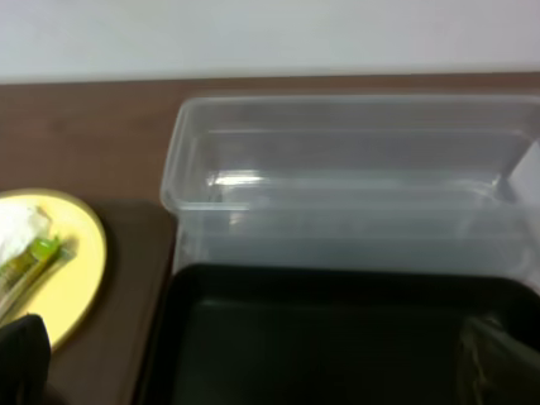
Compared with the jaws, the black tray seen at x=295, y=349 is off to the right.
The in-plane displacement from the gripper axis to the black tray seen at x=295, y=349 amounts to 3.6 centimetres right and 15.7 centimetres down.
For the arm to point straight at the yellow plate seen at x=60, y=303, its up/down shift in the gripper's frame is 14.1 centimetres down.
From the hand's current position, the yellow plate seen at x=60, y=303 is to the left.
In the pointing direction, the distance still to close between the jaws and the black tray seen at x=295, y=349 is 16.2 centimetres.
